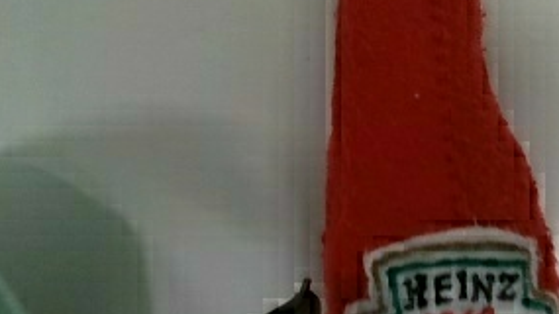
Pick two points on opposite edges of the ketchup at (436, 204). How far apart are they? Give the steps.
Real size ≈ 5.6 cm
Edges: (325, 207), (537, 202)
Apparent size = sqrt((537 - 325)^2 + (207 - 202)^2) = 212 px
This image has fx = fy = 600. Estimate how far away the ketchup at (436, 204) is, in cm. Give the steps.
Distance = focal length * real size / apparent size = 600 * 5.6 / 212 = 15.8 cm
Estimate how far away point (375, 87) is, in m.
0.165
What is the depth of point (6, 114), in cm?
19.7
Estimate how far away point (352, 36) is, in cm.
17.0
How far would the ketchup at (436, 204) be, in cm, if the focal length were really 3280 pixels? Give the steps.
Distance = focal length * real size / apparent size = 3280 * 5.6 / 212 = 86.6 cm
